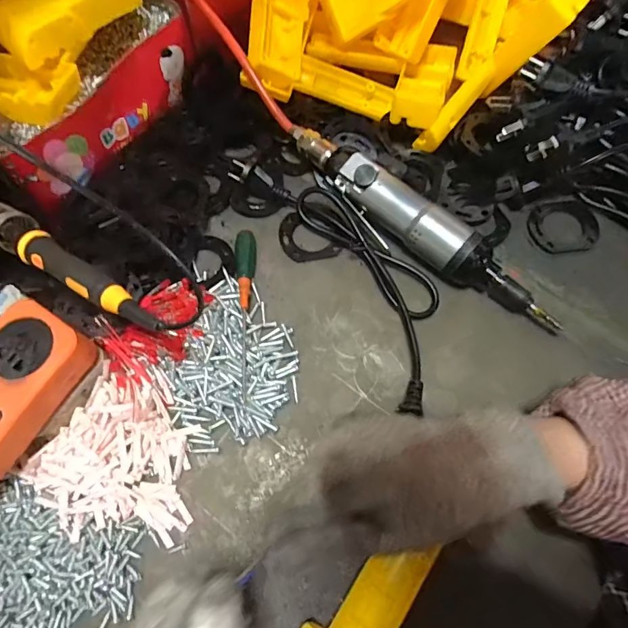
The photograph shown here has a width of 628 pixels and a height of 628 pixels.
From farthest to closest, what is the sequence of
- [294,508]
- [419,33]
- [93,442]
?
[419,33]
[93,442]
[294,508]

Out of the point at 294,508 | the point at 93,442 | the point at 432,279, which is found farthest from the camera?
the point at 432,279

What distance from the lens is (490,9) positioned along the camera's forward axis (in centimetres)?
41.5

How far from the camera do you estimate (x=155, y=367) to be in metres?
0.324

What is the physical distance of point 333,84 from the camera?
415mm

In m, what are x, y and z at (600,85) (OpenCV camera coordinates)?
(0.239, -0.191, 0.366)

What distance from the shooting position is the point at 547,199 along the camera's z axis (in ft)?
1.274

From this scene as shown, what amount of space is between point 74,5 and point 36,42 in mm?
44

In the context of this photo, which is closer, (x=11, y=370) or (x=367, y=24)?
(x=11, y=370)

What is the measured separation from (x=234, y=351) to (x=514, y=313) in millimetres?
230

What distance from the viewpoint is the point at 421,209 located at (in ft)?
1.146

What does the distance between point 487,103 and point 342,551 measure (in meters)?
0.399

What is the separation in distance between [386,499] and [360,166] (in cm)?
25.8

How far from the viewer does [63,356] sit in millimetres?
271

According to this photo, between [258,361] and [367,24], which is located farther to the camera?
[367,24]

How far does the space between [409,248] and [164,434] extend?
24.4cm

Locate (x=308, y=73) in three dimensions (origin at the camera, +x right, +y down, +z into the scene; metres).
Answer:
(-0.005, -0.230, 0.412)

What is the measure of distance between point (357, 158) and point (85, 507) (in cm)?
33.7

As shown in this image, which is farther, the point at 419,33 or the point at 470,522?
the point at 419,33

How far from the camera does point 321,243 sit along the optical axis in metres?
0.378

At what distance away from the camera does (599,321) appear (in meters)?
0.348

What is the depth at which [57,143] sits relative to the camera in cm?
33.2

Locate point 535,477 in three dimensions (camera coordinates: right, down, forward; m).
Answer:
(0.112, 0.083, 0.215)
